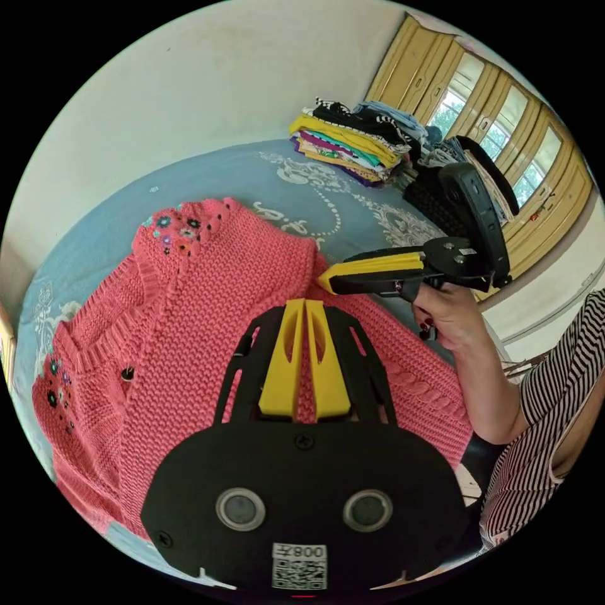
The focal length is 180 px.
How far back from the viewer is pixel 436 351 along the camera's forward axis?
0.875 feet

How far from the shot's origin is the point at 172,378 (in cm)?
12.6

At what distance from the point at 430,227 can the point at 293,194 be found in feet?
1.71

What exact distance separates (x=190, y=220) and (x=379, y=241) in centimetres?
38.1

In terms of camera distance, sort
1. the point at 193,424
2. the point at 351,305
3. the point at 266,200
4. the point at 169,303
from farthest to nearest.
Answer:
the point at 266,200 → the point at 351,305 → the point at 169,303 → the point at 193,424

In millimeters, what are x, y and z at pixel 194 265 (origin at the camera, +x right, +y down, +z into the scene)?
(-137, -51, 188)

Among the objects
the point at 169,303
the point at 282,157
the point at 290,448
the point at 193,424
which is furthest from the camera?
the point at 282,157

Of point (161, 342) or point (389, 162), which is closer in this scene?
point (161, 342)

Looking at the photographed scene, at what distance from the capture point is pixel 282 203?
0.35m

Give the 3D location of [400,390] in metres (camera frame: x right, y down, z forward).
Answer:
(0.127, 0.112, 0.204)

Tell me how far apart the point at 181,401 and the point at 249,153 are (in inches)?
27.91

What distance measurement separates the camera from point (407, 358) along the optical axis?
8.88 inches

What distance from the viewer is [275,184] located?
38.2 cm

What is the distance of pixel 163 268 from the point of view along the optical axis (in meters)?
0.19

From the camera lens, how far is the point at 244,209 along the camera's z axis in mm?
262

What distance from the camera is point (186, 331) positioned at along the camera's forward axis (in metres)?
0.15

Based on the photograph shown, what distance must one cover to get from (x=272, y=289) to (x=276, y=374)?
5.35 inches

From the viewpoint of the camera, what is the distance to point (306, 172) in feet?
1.52

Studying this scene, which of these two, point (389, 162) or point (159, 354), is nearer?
point (159, 354)

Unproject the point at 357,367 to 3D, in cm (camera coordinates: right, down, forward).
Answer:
(2.4, 2.8, 7.7)

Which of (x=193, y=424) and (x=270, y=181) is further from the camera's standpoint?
(x=270, y=181)

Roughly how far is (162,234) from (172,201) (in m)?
0.16

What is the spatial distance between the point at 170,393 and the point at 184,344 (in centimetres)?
4.8
